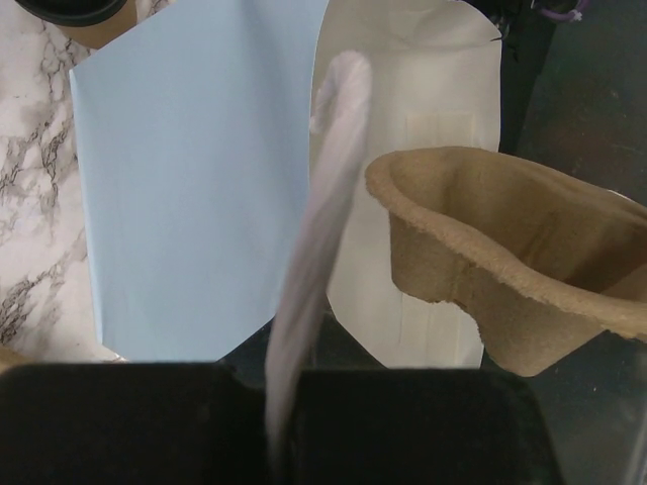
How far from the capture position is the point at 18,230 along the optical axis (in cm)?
35.0

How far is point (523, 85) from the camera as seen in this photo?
0.475 m

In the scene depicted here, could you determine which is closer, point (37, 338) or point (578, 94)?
point (37, 338)

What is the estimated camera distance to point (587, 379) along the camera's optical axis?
1.774 feet

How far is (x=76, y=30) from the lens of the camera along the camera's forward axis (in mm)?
314

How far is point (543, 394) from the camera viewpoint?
52.5cm

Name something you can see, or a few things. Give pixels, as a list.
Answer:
- bag [183,182]

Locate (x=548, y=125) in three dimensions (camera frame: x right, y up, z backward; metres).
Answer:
(0.277, 0.152, -0.490)

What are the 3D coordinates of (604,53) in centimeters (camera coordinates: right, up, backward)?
(35.7, 25.0, -50.3)

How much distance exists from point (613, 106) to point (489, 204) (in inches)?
19.38

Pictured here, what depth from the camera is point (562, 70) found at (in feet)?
1.604

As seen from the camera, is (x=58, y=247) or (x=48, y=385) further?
(x=58, y=247)

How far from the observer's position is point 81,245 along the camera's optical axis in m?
0.364

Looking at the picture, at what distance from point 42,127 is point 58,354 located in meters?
0.207

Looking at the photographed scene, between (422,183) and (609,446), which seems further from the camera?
(609,446)

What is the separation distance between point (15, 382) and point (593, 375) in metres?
0.667

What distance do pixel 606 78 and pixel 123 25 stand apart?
0.563 m

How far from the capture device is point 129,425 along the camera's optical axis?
0.031m
